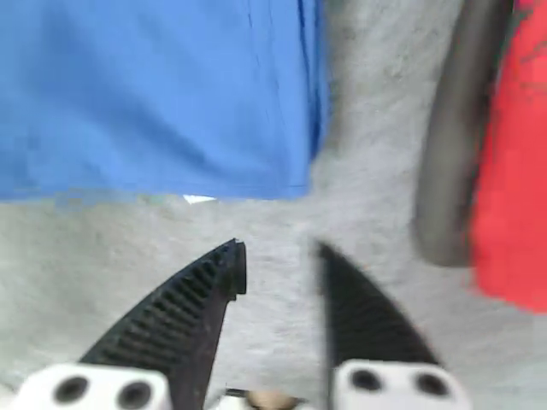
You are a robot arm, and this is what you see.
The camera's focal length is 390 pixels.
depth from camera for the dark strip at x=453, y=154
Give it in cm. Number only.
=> 16.8
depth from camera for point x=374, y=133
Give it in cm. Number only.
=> 18.3
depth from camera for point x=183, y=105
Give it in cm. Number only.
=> 17.6
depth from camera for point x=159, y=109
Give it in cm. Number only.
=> 17.7
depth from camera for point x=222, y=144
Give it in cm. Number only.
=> 18.2
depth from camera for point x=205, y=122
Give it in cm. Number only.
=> 17.8
